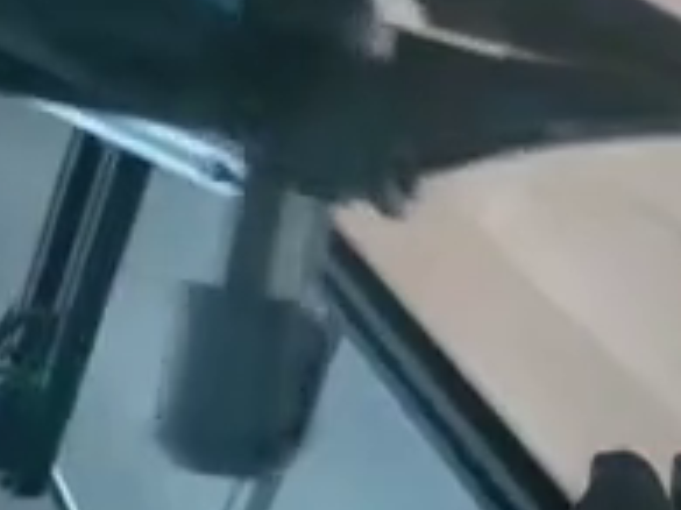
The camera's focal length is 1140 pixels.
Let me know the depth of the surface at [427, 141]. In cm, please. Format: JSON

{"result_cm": 21.9}

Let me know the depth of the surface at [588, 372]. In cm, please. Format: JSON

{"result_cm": 35.4}

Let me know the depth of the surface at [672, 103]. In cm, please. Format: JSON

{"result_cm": 22.0}

